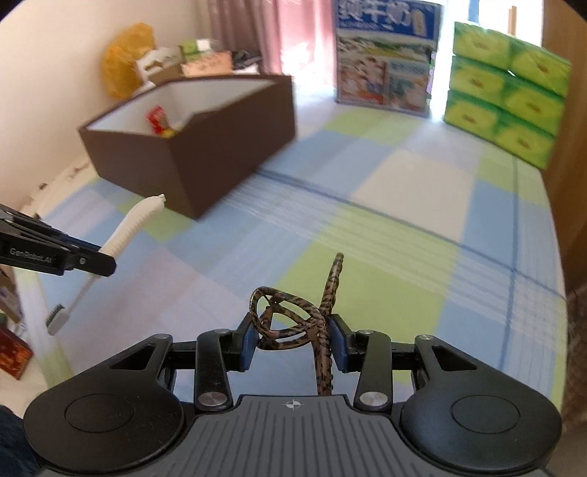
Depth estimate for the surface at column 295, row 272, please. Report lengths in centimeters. The surface at column 295, row 272 lies at roughly 26.4 centimeters from the camera.
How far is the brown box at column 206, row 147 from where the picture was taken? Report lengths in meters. The camera sees the brown box at column 206, row 147 at a depth of 0.286 meters.
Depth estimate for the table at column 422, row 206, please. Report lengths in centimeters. From the viewpoint of this photo, the table at column 422, row 206 is 31.7 centimeters away.
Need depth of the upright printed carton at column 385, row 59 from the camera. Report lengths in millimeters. From where the picture was taken, the upright printed carton at column 385, row 59 is about 449 millimeters away.
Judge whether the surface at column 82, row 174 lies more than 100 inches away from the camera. No.
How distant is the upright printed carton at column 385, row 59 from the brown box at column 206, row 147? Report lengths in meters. As the crow flies, the brown box at column 206, row 147 to the upright printed carton at column 385, row 59 is 0.443 meters.
